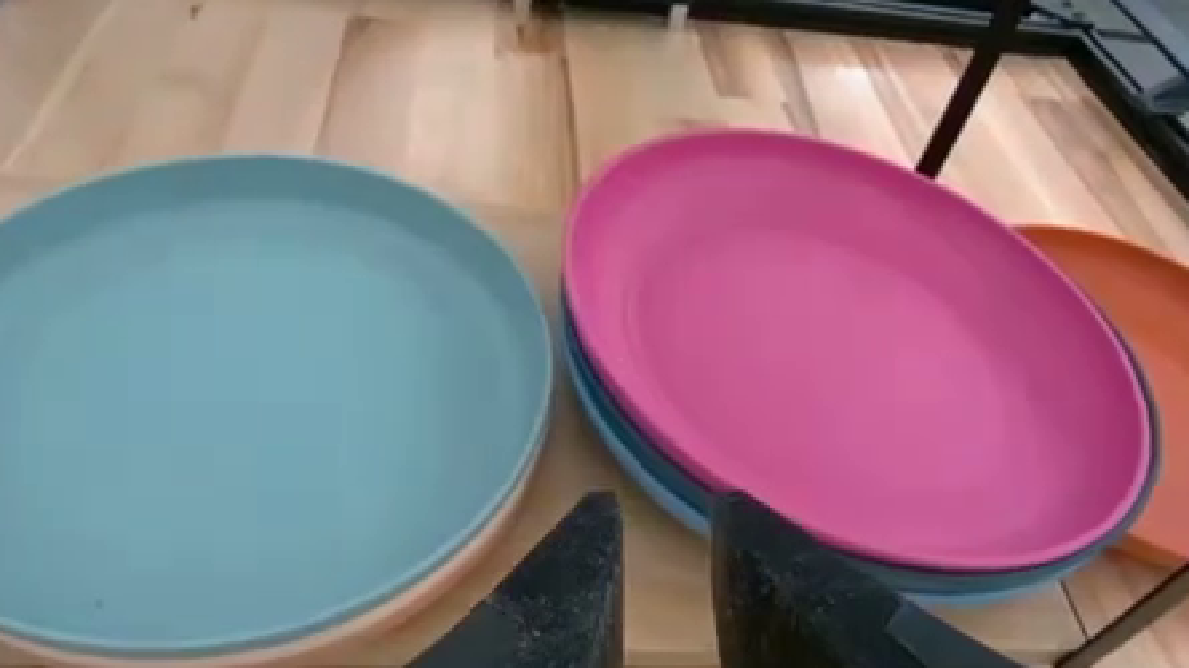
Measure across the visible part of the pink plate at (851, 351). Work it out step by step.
True span ≈ 19.7 cm
Edges: (573, 217), (1142, 484)
Span in the image = √((1142 − 573)² + (484 − 217)²) = 629 px
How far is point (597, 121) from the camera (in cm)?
50.2
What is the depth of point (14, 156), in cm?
40.7
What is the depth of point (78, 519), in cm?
23.4
